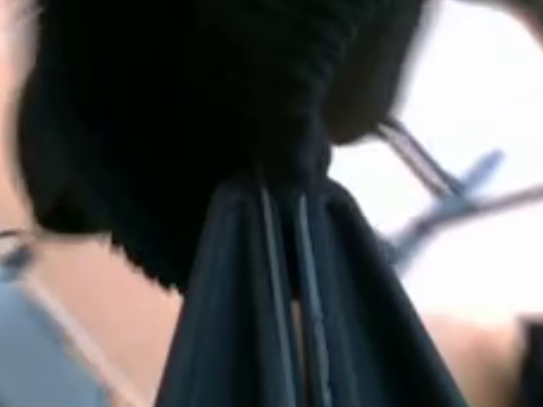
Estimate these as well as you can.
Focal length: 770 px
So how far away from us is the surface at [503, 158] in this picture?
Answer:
133.5 cm
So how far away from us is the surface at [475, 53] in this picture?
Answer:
135.6 cm
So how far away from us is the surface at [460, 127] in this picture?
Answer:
133.0 cm
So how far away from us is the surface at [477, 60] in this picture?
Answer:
135.6 cm
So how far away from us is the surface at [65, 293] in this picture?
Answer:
114.0 cm
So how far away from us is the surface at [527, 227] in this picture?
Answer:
133.6 cm
